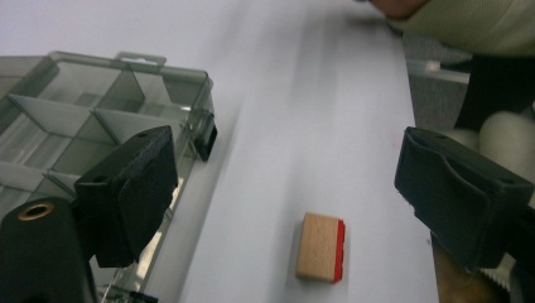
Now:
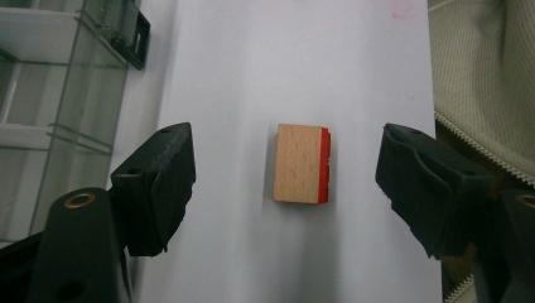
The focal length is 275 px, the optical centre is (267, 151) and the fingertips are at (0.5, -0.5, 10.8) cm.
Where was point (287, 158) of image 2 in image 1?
[310, 239]
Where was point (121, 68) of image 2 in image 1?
[191, 158]
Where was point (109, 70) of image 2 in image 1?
[183, 158]
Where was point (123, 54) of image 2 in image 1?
[198, 150]
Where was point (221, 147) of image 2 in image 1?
[256, 227]
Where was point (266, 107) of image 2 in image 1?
[295, 200]
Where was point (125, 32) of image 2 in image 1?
[205, 135]
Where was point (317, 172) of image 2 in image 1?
[334, 253]
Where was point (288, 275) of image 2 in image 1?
out of view
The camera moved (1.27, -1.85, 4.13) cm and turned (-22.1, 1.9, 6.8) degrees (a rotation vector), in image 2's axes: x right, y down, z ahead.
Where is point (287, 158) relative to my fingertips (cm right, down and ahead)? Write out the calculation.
Match in image 1: (310, 239)
Lens distortion: small
Without the rotation = (310, 239) rotated by (22.1, -1.9, -6.8) degrees = (302, 125)
Disparity in y = 125 − 158 = -33 px
Pixels from centre = 125 − 151 = -26 px
Depth = (focal length × move down − pixels from centre × move ahead) ÷ disparity = (275 × (-1.85) − (-26) × 4.13) ÷ (-33) = (-508.75 − (-107.38)) ÷ (-33) = -401.37 ÷ (-33) = 12.2 cm
Right of the camera = (x − centre x) × depth ÷ focal length = (287 − 267) × 12.2 ÷ 275 = 0.9 cm
Down from the camera = (y − centre y) × depth ÷ focal length = (158 − 151) × 12.2 ÷ 275 = 0.3 cm
Offset = (right, down, depth) − fingertips = (0.9, 0.3, 12.2) − (0.5, -0.5, 10.8) = (0.4, 0.8, 1.4) cm
Between the fingers? maybe
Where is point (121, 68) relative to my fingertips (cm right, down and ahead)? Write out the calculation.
Match in image 1: (191, 158)
Lens distortion: small
Without the rotation = (191, 158) rotated by (22.1, -1.9, -6.8) degrees = (171, 58)
Disparity in x = 171 − 121 = 50 px
Pixels from centre = 171 − 267 = -96 px
Depth = (focal length × move right − pixels from centre × move ahead) ÷ disparity = (275 × 1.27 − (-96) × 4.13) ÷ 50 = (349.25 − (-396.48)) ÷ 50 = 745.73 ÷ 50 = 14.9 cm
Right of the camera = (x − centre x) × depth ÷ focal length = (121 − 267) × 14.9 ÷ 275 = -7.9 cm
Down from the camera = (y − centre y) × depth ÷ focal length = (68 − 151) × 14.9 ÷ 275 = -4.5 cm
Offset = (right, down, depth) − fingertips = (-7.9, -4.5, 14.9) − (0.5, -0.5, 10.8) = (-8.4, -4.0, 4.1) cm
Between the fingers? no
